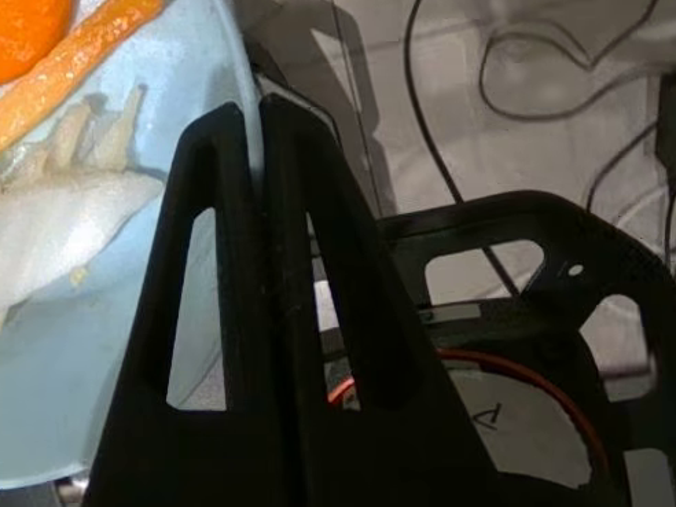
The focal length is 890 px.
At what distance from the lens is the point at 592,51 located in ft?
3.729

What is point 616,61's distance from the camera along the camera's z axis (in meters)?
1.144

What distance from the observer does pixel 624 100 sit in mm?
1171

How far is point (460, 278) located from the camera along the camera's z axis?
123.3 cm

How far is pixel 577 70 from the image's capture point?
45.17 inches

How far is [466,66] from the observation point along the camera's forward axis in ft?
3.727

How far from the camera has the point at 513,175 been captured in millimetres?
1209

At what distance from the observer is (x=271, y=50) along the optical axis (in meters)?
1.098
